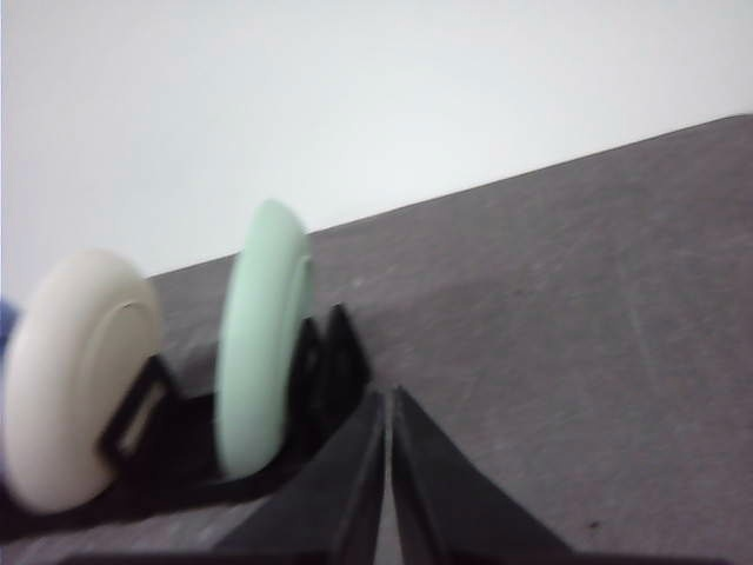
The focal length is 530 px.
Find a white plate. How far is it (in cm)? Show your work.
Position in the image: (85, 336)
Opposite edges: (26, 508), (116, 256)
Size in pixels = sqrt((116 - 26)^2 + (508 - 256)^2) = 268 px
True size: about 18.0 cm
Distance from the camera = focal length * true size / size in pixels = 530 * 18.0 / 268 = 35.6 cm
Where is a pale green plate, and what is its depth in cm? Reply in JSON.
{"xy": [267, 299], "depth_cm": 30.5}
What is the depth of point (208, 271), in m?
0.787
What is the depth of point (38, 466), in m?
0.338
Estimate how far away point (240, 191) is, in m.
0.776
